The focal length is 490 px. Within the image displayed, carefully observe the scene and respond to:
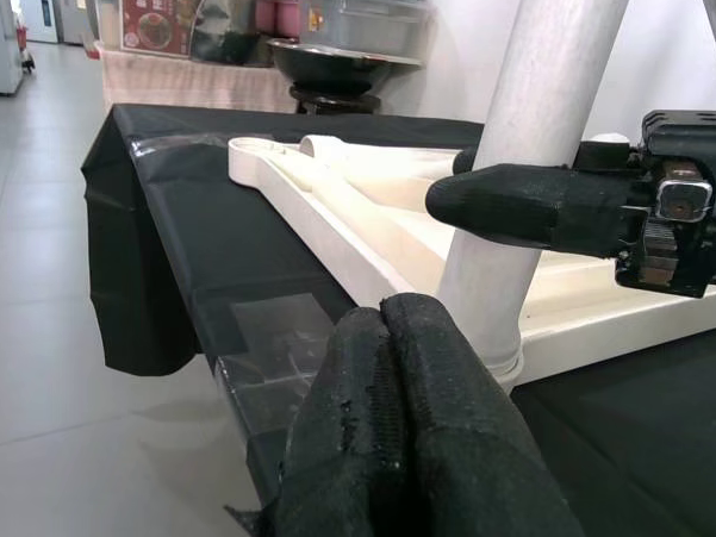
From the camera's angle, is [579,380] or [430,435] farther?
[579,380]

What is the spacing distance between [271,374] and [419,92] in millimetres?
1118

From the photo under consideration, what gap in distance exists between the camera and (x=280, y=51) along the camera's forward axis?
1.098 m

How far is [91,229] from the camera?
2.331 feet

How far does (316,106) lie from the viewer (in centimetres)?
114.2

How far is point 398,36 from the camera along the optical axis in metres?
1.123

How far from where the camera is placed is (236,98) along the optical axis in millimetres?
1240

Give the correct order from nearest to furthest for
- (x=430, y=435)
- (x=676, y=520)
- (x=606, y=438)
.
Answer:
(x=430, y=435) < (x=676, y=520) < (x=606, y=438)

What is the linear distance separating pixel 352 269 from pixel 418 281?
0.142 feet

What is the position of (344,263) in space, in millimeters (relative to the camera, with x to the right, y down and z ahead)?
(-8, -3, 297)

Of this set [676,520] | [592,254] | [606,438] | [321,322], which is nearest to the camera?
[592,254]

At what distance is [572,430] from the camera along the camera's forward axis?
0.755ft

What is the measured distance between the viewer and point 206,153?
1.622 ft

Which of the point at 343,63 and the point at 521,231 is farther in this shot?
the point at 343,63

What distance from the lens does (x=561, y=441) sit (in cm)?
22.4

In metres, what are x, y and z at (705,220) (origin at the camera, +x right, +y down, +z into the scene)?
(0.101, -0.014, 0.138)

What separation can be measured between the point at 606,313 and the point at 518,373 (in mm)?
73

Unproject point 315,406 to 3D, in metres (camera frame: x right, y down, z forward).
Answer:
(-0.006, 0.019, 0.066)

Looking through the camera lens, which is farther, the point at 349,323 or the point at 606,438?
the point at 606,438

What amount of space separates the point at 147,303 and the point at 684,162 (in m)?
0.733

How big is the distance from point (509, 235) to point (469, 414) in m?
0.115

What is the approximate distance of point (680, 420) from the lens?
0.818 feet

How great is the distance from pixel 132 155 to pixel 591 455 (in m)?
0.481
